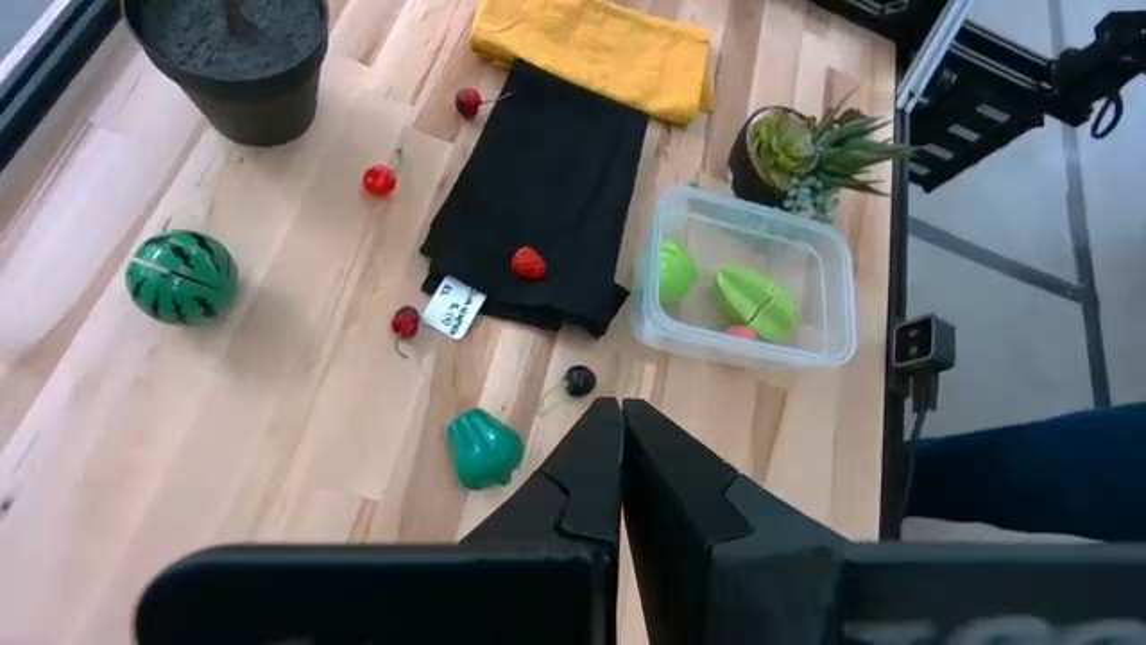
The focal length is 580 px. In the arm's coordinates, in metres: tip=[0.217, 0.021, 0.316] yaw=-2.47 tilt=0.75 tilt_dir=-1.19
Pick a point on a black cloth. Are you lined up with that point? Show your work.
Black cloth: at (547, 199)
Going straight down, the gripper lands at: (468, 516)
Offset right in the image ≈ 0.048 m
Offset up in the image ≈ 0.262 m
Image right, in the arm's axes = (cos(yaw), sin(yaw)) = (cos(-2.47), sin(-2.47)) = (-0.783, -0.622)
Image up, in the arm's axes = (-sin(yaw), cos(yaw)) = (0.622, -0.783)
Move = offset right × image right + offset up × image up = 0.048 × (-0.783, -0.622) + 0.262 × (0.622, -0.783) = (0.125, -0.235) m
New position = tip + move = (0.217, 0.021) + (0.125, -0.235) = (0.342, -0.214) m
Length of the move = √(0.125² + (-0.235)²) = 0.266 m
Lined up (within 0.02 m)? 0.266 ≥ 0.02, so no
